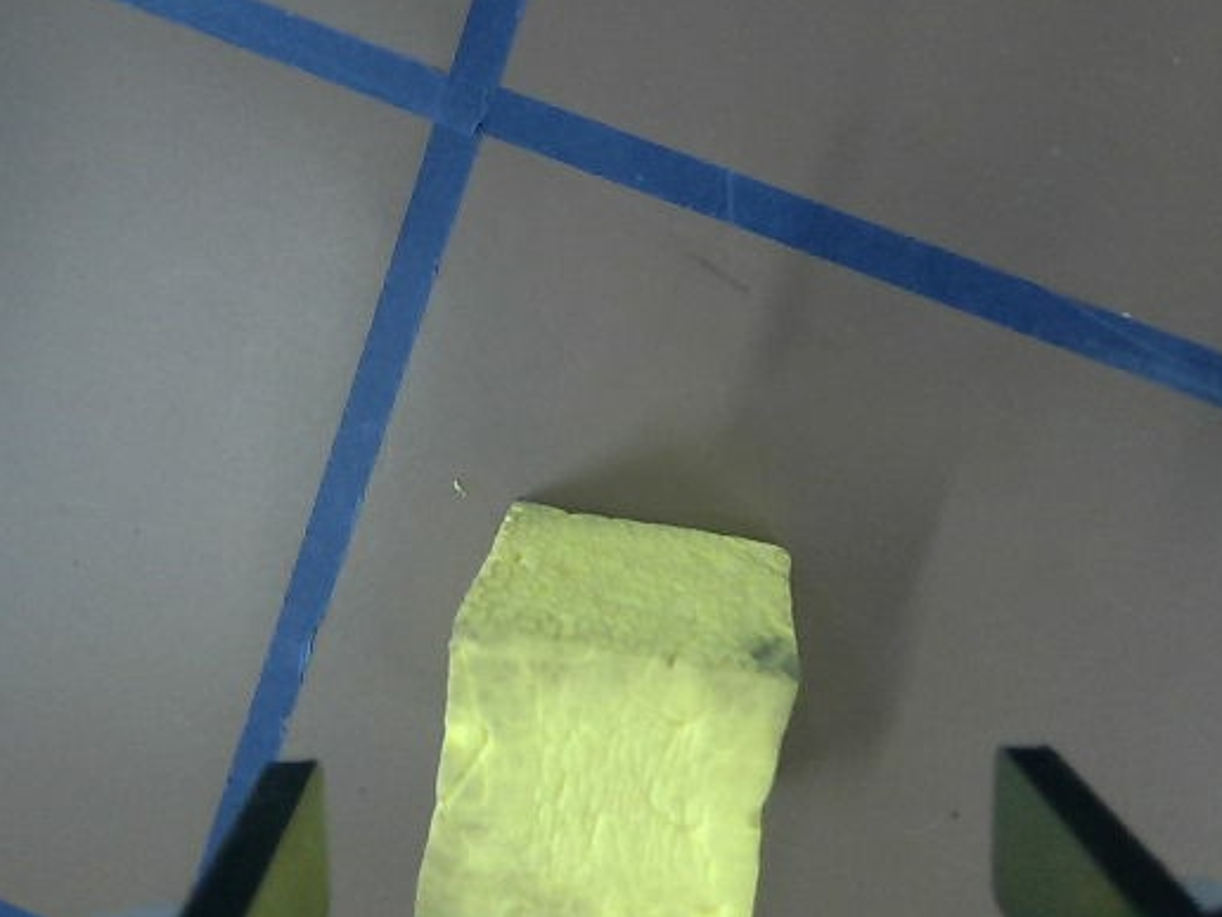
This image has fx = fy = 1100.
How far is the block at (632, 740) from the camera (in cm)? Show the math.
Real span ~ 5.5 cm
Edge pixels: (445, 711), (775, 763)
Span in pixels = sqrt((775 - 445)**2 + (763 - 711)**2) = 334 px
Distance from the camera = focal length * real span / span in pixels = 1100 * 5.5 / 334 = 18.1 cm
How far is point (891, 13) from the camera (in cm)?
20.3
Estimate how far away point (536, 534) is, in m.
0.22
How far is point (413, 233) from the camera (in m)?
0.23
